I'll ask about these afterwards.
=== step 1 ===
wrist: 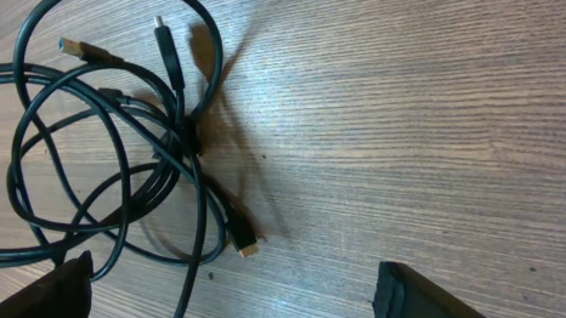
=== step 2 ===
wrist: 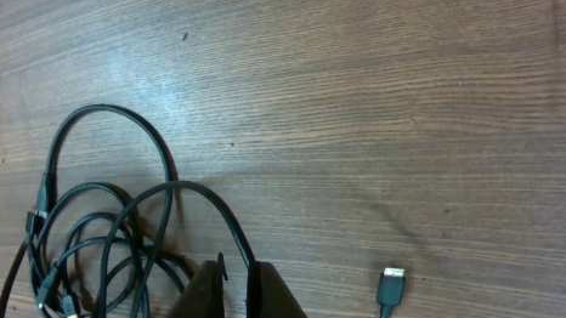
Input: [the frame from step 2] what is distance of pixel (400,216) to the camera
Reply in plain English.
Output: 0.268 meters from the camera.
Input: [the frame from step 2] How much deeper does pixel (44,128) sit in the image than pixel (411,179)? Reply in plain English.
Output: 0.102 meters more distance.
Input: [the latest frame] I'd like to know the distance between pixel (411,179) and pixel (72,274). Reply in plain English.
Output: Roughly 0.322 meters.
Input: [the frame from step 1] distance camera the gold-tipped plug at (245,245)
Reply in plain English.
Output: Estimated at 0.273 meters.
